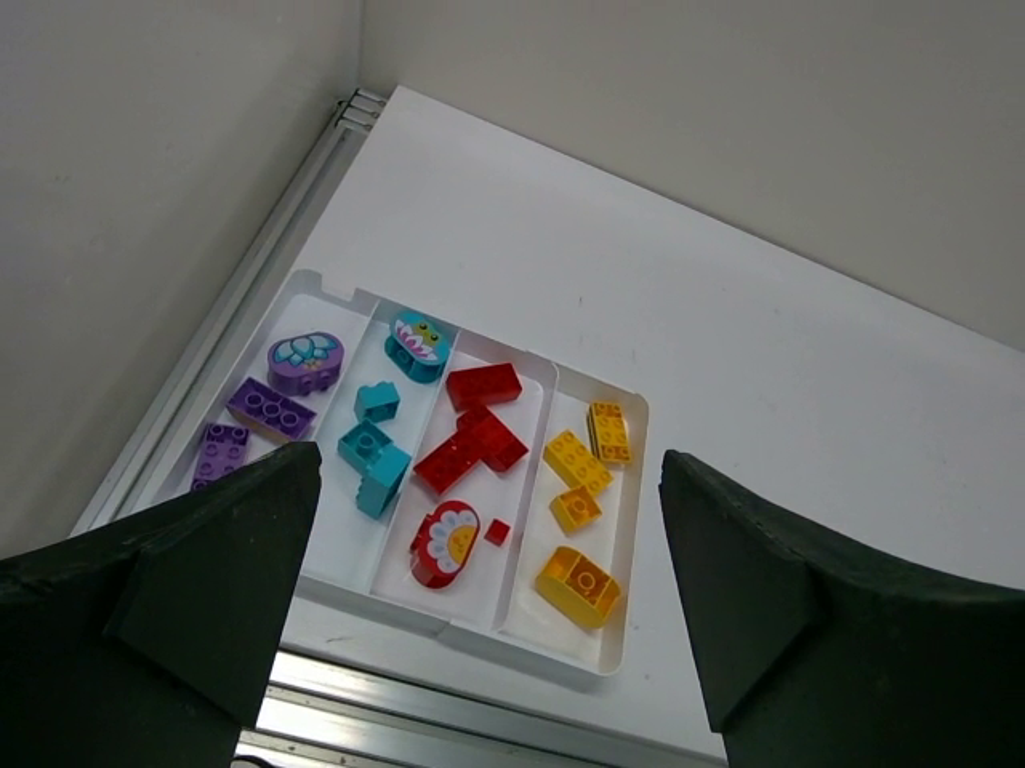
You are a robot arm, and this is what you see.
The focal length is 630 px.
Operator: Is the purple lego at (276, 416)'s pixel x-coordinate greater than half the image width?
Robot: no
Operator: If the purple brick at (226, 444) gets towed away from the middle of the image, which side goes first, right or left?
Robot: left
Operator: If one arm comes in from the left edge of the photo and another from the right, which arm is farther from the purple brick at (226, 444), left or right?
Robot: right
